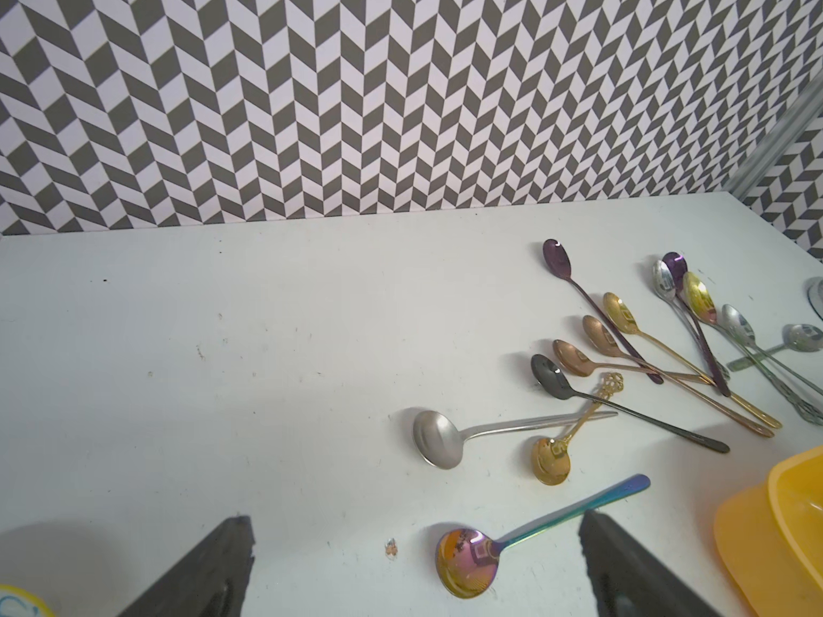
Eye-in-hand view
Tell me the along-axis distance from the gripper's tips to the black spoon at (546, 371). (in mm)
~228mm.
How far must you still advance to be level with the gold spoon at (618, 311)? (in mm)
~320mm.
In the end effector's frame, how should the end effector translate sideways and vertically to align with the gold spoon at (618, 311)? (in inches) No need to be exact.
10in to the right / 4in down.
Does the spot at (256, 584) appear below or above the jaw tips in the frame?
Below.
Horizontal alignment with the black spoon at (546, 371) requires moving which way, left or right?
Right.
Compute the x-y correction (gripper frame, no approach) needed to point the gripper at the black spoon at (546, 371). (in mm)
149mm to the right / 113mm down.
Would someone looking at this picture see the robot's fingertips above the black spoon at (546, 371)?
No.
